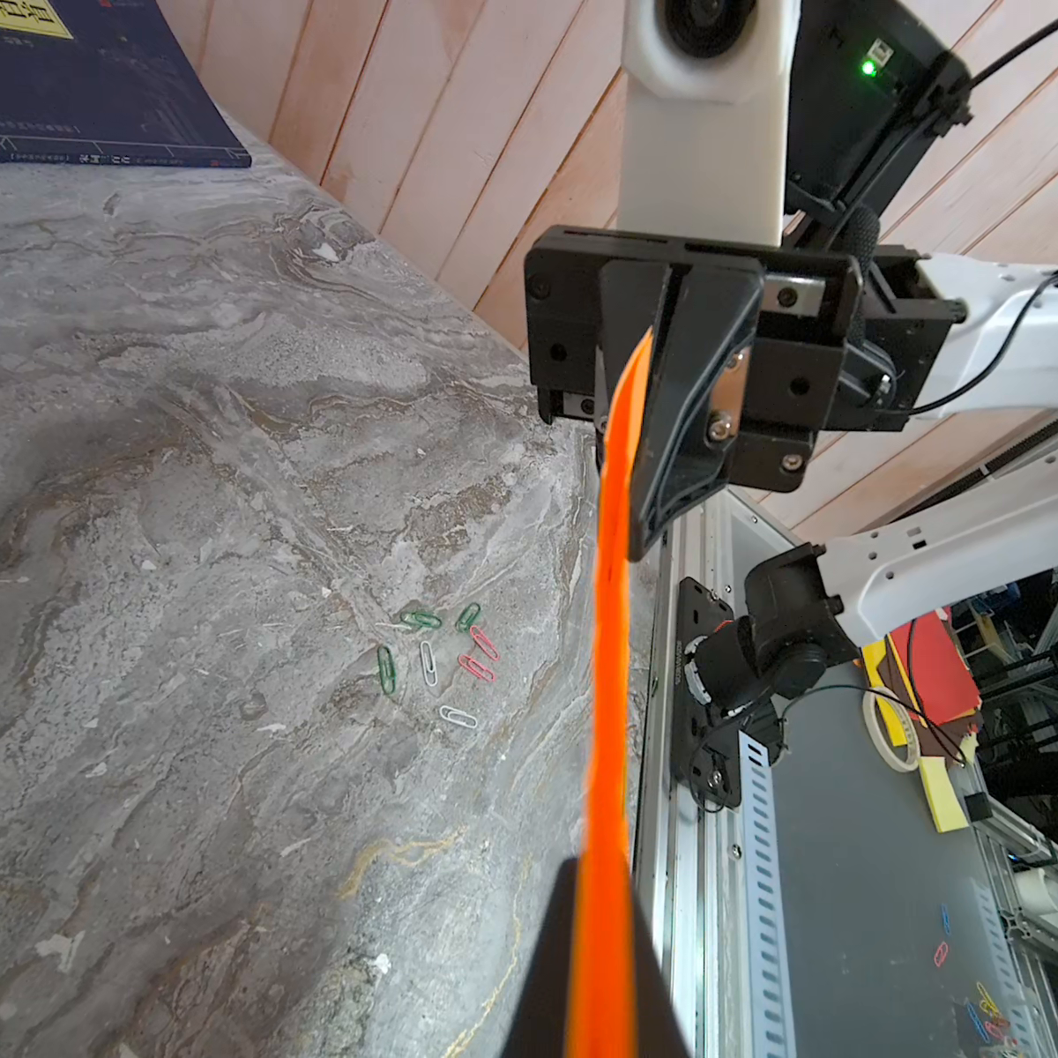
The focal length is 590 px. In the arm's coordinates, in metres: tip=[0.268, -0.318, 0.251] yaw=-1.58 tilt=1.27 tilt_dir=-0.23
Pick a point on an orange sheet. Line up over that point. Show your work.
Orange sheet: pixel (599, 997)
Going straight down, the gripper lands at: (255, 1016)
Offset right in the picture ≈ -0.015 m (measured in the arm's xy plane; from this camera angle, the point appears right of the landing spot)
Offset up in the picture ≈ -0.017 m (measured in the arm's xy plane; from this camera angle, the point appears above the landing spot)
Picture right, in the arm's axes = (cos(yaw), sin(yaw)) = (cos(-1.58), sin(-1.58)) = (-0.009, -1.000)
Picture up, in the arm's axes = (-sin(yaw), cos(yaw)) = (1.000, -0.009)
Move = offset right × picture right + offset up × picture up = -0.015 × (-0.009, -1.000) + (-0.017) × (1.000, -0.009) = (-0.017, 0.015) m
Target = tip + move = (0.268, -0.318) + (-0.017, 0.015) = (0.251, -0.303) m
Length of the move = √((-0.017)² + 0.015²) = 0.023 m
Lined up before the move (within 0.02 m)? 0.023 ≥ 0.02, so no
